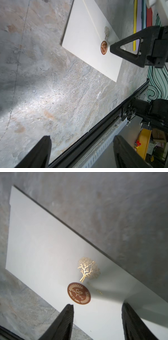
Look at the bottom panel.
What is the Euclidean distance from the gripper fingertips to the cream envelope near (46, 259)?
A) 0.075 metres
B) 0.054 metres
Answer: A
